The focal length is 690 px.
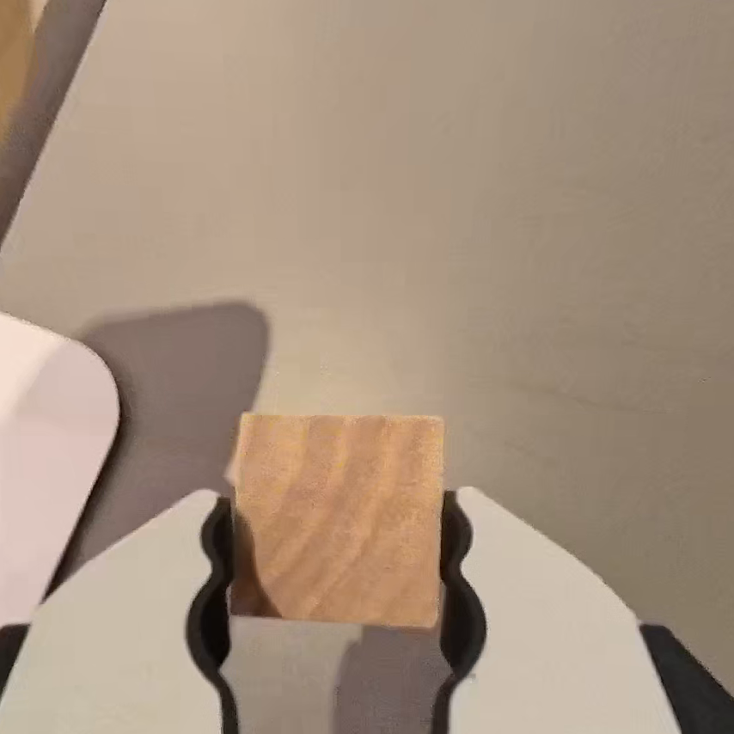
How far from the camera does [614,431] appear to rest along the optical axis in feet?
0.750

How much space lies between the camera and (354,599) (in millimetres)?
118

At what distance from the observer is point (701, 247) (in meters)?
0.250

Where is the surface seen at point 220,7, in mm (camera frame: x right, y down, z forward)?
(-57, -129, 310)

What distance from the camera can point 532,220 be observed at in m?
0.261

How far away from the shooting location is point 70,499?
0.235 metres

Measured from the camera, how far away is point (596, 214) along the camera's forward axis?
0.259 meters

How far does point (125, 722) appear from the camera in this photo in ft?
0.225

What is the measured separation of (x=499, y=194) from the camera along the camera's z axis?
0.872 feet

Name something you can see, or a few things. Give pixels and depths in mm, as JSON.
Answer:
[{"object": "small tan wooden cube", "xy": [338, 518], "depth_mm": 123}]
